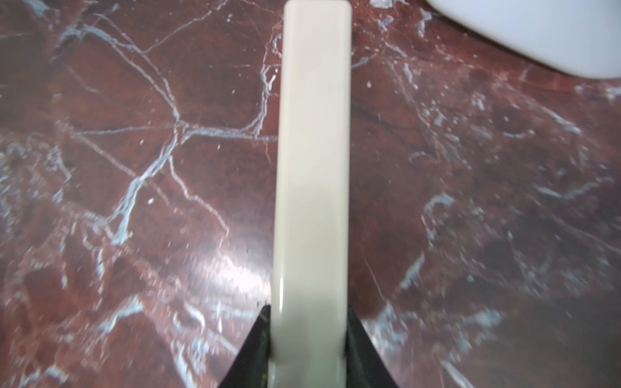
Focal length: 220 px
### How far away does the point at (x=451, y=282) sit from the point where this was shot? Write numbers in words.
twelve centimetres

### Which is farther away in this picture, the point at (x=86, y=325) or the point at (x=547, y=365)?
the point at (x=86, y=325)

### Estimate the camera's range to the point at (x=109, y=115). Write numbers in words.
fourteen centimetres

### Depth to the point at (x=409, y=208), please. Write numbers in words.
thirteen centimetres

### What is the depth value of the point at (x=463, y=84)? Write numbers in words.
thirteen centimetres

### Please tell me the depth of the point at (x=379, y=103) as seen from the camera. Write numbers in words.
thirteen centimetres

